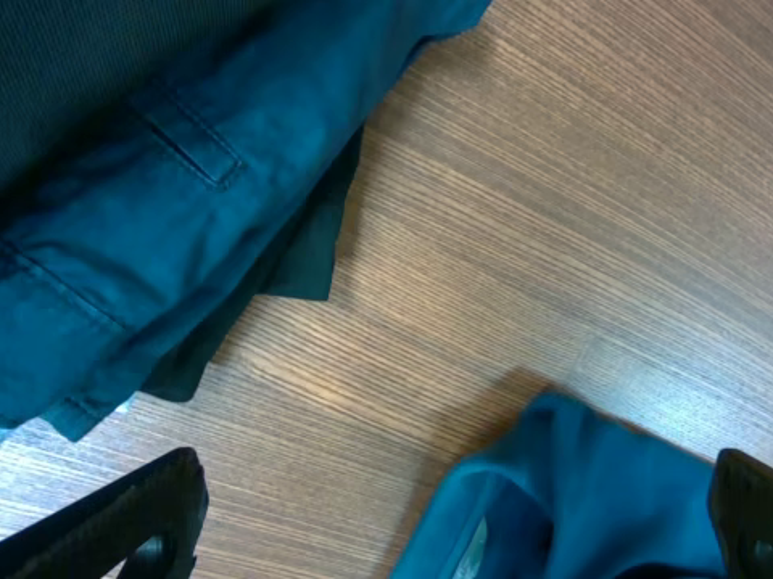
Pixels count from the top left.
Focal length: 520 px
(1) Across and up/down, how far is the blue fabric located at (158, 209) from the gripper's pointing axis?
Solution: 9.6 cm left; 2.2 cm up.
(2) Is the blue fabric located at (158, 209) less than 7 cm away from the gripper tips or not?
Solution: Nope.
